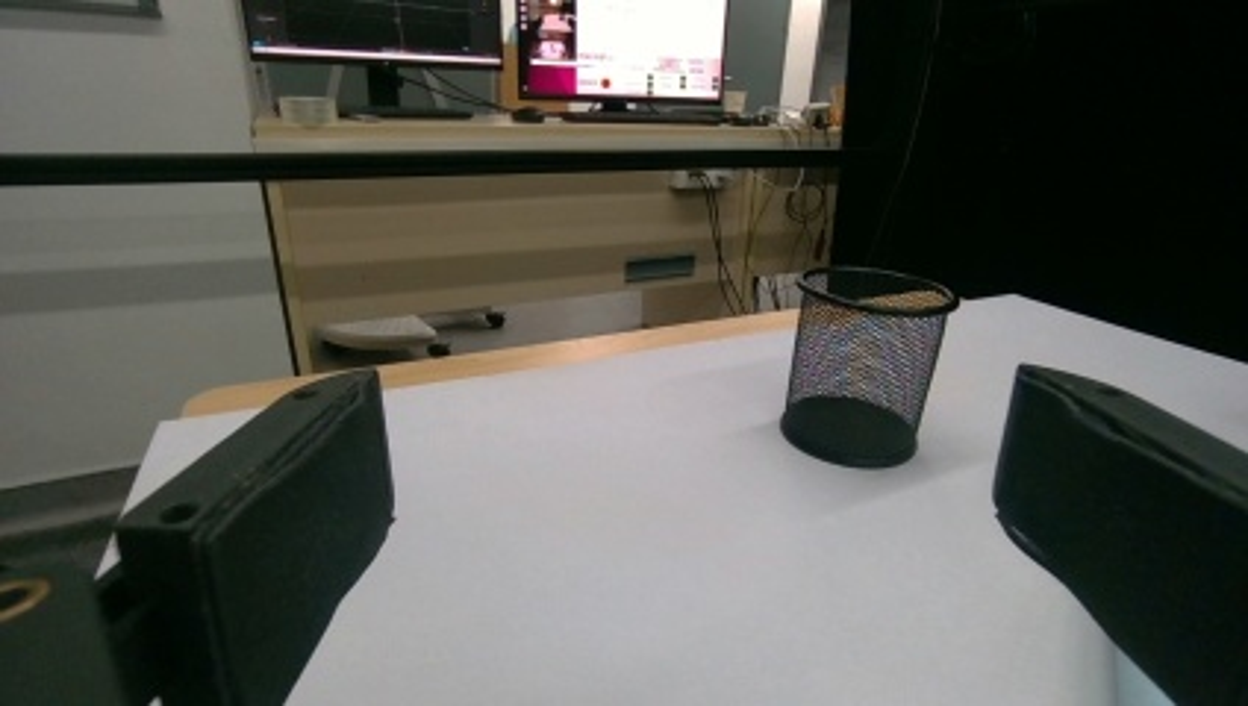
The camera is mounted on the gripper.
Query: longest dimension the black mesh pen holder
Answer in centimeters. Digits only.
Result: 12.4
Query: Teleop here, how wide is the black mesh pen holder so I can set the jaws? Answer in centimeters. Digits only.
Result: 7.8
